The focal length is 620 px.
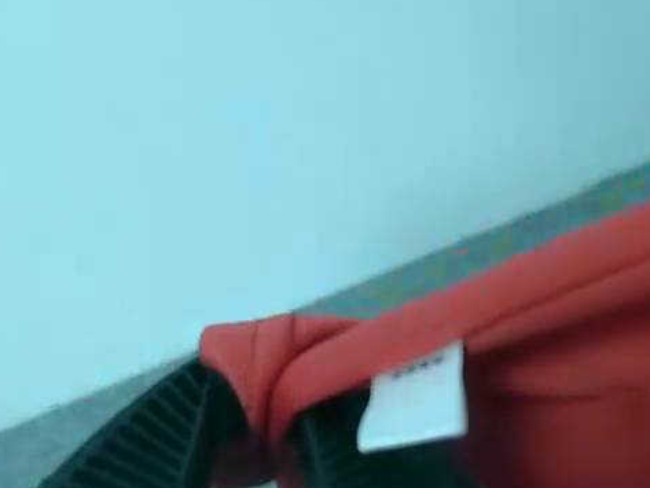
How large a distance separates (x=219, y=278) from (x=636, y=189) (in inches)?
16.15

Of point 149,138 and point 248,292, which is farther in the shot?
point 248,292

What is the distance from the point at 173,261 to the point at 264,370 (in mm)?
477

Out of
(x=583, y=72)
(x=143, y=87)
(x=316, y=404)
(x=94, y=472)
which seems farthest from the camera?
(x=583, y=72)

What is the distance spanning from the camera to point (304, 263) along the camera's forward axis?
0.61m

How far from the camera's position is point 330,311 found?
613 millimetres

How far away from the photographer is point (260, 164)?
1.800 feet

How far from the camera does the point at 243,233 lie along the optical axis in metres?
0.58

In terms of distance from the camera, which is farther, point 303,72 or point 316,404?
point 303,72

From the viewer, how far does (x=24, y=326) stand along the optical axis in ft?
1.89

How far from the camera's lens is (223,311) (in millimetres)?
615

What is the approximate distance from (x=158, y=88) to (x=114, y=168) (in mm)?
79

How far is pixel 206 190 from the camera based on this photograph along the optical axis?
0.55 meters

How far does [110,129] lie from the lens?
19.79 inches

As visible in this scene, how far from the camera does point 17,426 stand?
62.1 cm

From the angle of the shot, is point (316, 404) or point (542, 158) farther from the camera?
point (542, 158)

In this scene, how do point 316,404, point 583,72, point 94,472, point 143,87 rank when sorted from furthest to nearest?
1. point 583,72
2. point 143,87
3. point 316,404
4. point 94,472

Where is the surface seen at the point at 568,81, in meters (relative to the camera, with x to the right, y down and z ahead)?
(0.217, -0.145, 0.573)

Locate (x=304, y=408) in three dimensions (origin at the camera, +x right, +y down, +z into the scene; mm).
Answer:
(-4, 30, 112)

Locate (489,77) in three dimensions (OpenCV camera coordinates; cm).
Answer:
(14.4, -14.5, 55.7)

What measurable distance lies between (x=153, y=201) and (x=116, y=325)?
0.14 m

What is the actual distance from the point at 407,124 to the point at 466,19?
0.10m

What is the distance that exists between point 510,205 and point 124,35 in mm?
389
